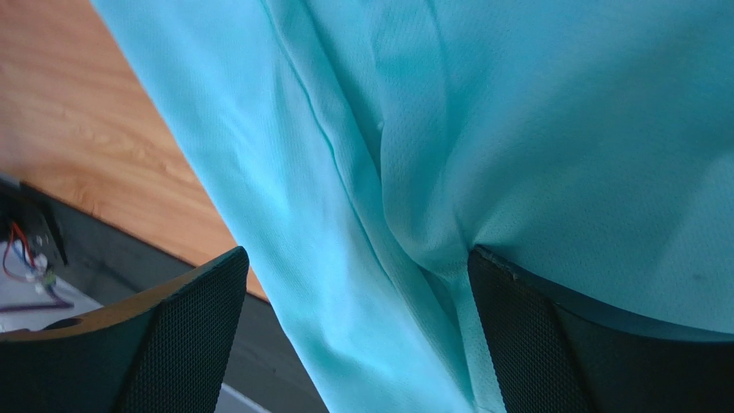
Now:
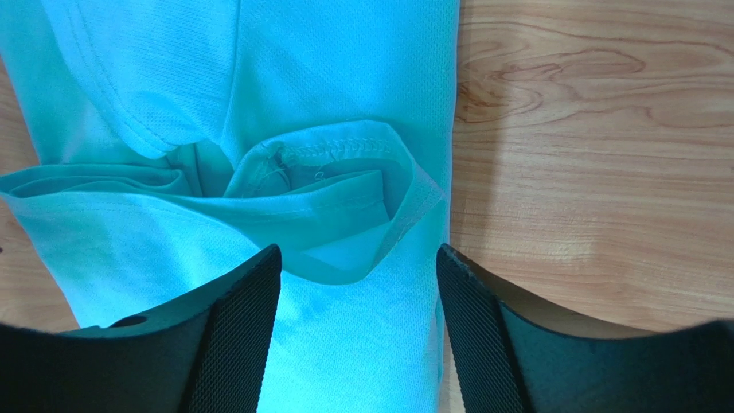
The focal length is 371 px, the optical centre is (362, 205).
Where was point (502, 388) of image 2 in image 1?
on the gripper
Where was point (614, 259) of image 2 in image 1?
out of view
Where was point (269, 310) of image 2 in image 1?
on the gripper
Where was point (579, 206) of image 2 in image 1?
out of view
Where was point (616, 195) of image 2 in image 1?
out of view
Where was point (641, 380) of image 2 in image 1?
on the gripper
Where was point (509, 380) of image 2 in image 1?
on the gripper
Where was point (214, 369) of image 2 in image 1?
on the gripper
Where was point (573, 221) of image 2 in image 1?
out of view
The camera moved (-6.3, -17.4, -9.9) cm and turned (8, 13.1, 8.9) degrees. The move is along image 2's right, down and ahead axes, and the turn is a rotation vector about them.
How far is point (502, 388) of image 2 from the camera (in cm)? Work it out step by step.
In image 1: it moves with the camera, so can't triangulate
Estimated depth ≈ 8.1 cm
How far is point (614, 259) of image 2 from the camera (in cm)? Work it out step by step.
In image 1: out of view, so can't triangulate
Estimated depth ≈ 17.2 cm
